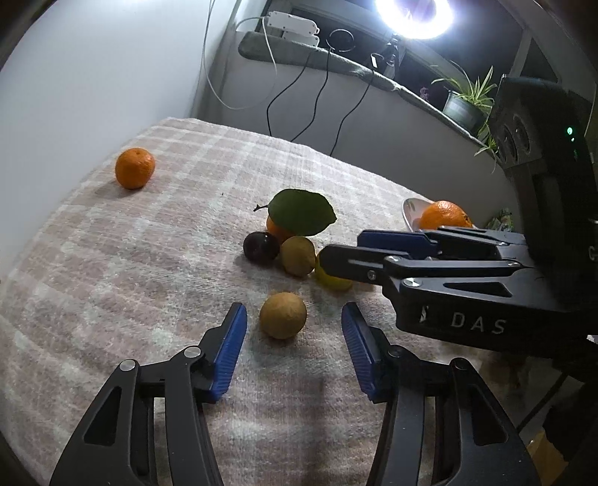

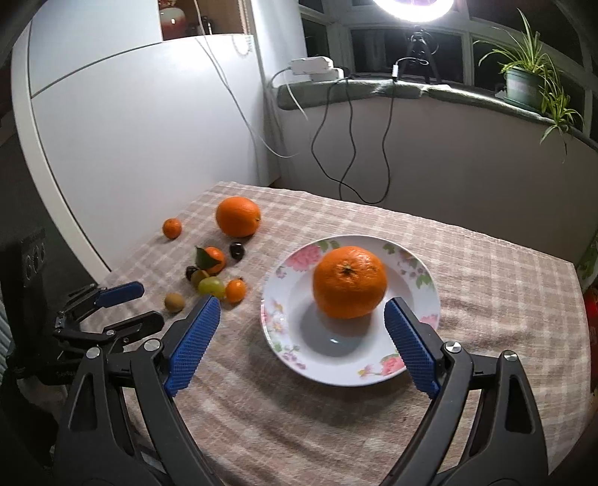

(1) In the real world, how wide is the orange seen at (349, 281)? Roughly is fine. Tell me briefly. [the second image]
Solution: Close to 71 millimetres.
